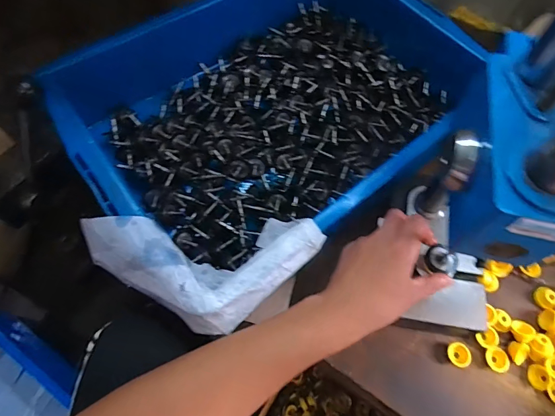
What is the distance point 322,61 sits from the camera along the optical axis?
578mm

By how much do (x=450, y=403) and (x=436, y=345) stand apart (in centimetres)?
6.0

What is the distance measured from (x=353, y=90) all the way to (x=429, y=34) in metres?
0.154

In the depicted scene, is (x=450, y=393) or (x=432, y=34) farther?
(x=432, y=34)

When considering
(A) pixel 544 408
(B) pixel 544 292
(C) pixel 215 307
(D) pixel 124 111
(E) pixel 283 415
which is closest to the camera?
(C) pixel 215 307

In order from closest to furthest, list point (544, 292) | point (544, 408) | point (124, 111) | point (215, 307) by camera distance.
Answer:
point (215, 307) → point (544, 408) → point (544, 292) → point (124, 111)

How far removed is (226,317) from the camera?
0.351m

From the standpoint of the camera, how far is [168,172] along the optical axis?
0.504m

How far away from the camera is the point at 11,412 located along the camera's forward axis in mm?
698

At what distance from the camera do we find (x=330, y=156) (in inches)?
20.56

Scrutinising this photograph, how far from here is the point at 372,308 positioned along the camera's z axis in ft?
1.115

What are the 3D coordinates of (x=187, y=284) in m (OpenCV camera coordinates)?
(-0.080, 0.068, 0.350)

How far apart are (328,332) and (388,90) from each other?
15.20 inches

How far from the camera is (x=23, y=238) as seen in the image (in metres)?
0.829

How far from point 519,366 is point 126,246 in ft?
1.463

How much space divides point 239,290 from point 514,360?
0.330 metres

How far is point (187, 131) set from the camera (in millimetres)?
533

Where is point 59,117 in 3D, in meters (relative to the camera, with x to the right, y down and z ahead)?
(-0.230, -0.097, 0.404)

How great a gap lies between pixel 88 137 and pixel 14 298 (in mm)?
715

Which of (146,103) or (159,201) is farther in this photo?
(146,103)

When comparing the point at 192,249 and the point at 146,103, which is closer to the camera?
the point at 192,249

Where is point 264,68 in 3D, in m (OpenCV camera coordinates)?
(-0.020, -0.220, 0.585)

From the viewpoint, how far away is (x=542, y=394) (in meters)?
0.426
